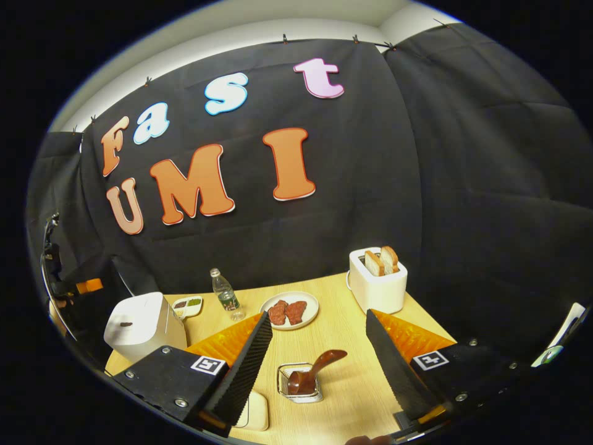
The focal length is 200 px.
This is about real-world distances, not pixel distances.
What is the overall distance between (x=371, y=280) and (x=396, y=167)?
568mm

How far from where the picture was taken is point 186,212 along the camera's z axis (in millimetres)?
728

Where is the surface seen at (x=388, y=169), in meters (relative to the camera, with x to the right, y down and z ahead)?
(0.371, -0.250, 0.725)

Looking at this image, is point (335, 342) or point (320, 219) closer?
point (335, 342)

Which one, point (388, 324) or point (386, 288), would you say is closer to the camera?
point (388, 324)

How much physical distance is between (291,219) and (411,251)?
0.591 m

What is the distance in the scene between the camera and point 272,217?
0.760 metres

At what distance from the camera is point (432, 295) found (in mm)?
704

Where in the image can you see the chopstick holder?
[305, 397]

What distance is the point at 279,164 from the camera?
71.0 centimetres

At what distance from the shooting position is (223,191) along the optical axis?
2.355 feet

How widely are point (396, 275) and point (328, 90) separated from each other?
2.617 feet

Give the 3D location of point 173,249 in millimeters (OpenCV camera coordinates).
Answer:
(-564, 133, 772)

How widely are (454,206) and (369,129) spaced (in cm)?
48.1

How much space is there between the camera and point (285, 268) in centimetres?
81.6

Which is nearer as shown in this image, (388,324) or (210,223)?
(388,324)

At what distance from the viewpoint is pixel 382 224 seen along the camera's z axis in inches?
30.90

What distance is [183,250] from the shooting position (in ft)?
2.541
